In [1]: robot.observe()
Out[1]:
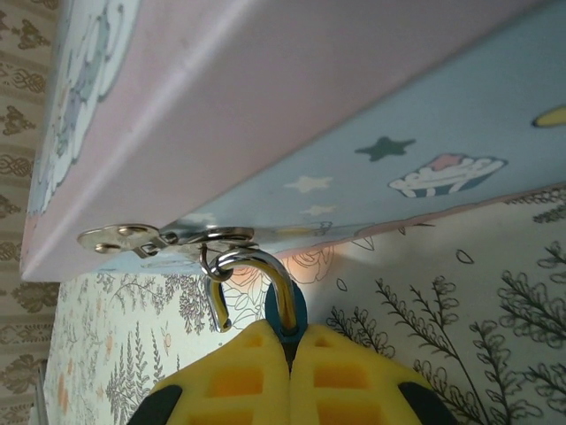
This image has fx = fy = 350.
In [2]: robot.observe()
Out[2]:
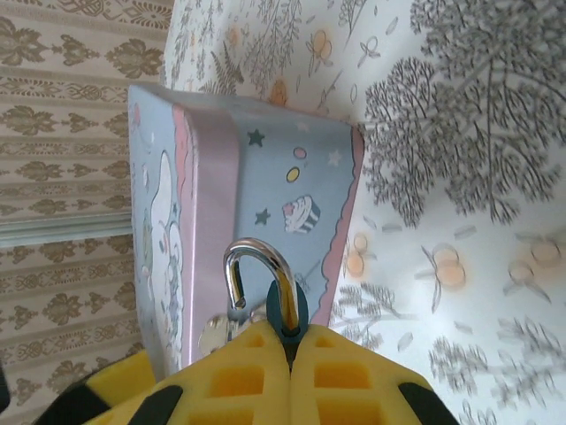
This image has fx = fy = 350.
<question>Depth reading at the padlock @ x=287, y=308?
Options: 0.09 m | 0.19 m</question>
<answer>0.09 m</answer>
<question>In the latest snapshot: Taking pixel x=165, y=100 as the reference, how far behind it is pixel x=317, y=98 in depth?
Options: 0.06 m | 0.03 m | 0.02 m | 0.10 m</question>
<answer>0.03 m</answer>
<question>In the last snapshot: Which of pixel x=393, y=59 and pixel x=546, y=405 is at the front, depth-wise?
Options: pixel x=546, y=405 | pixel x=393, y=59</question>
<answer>pixel x=546, y=405</answer>
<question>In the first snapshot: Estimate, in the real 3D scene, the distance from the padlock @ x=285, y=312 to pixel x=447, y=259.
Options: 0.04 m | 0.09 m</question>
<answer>0.04 m</answer>
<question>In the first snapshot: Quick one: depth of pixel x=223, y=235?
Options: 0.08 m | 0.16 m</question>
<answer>0.08 m</answer>
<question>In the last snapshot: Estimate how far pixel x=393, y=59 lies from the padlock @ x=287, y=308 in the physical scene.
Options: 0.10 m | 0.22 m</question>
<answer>0.10 m</answer>
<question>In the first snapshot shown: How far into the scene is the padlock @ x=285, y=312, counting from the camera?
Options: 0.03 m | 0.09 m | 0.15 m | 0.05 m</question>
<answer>0.09 m</answer>
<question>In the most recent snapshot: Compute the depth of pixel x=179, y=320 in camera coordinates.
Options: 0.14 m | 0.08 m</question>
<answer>0.14 m</answer>
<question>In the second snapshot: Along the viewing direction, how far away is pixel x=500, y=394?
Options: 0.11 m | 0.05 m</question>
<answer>0.11 m</answer>
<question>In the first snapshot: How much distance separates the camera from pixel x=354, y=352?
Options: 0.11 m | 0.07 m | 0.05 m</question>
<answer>0.07 m</answer>
